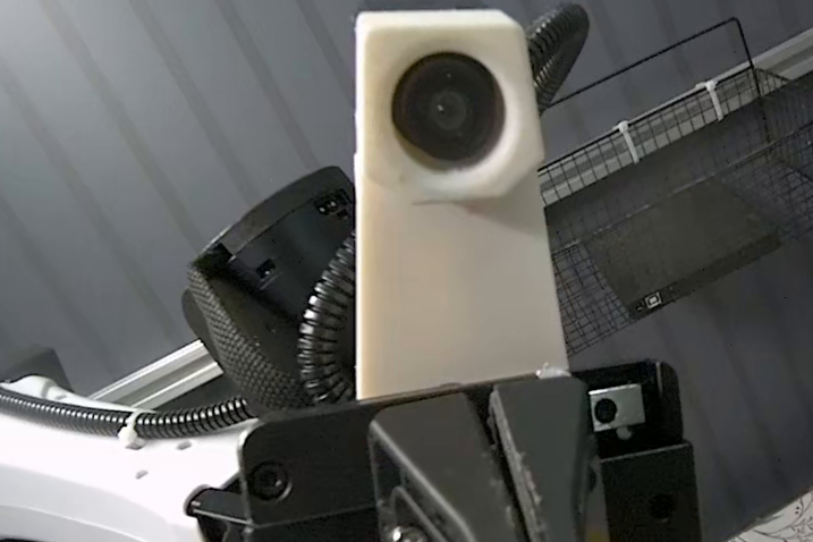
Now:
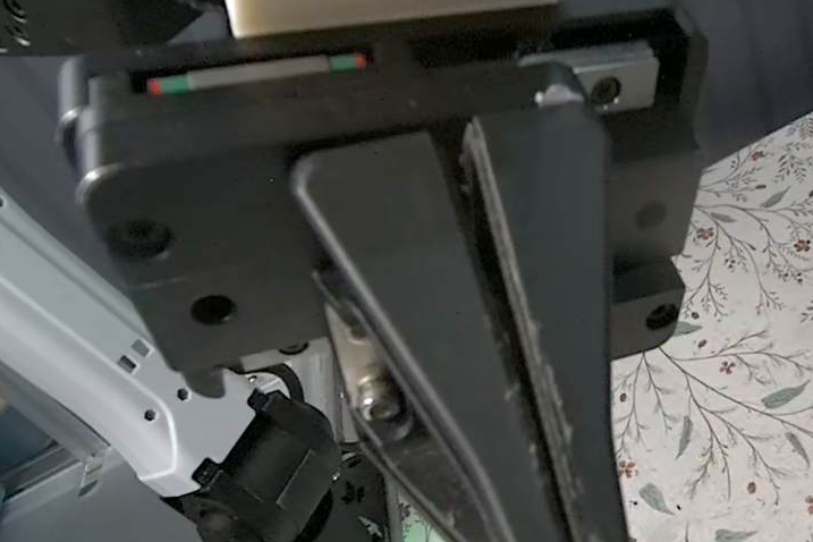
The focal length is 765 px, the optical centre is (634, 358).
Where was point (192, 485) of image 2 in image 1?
out of view
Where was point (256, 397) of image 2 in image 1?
out of view
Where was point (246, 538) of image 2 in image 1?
out of view
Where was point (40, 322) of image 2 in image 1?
out of view
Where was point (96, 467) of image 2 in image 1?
out of view
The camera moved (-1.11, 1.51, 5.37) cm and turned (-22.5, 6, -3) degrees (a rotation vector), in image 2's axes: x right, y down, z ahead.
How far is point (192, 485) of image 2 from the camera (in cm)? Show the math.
Match in image 1: out of view, so can't triangulate
Depth by eye ~ 41.8 cm
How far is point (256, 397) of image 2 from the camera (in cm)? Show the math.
Match in image 1: out of view, so can't triangulate
Depth by eye ~ 44.9 cm
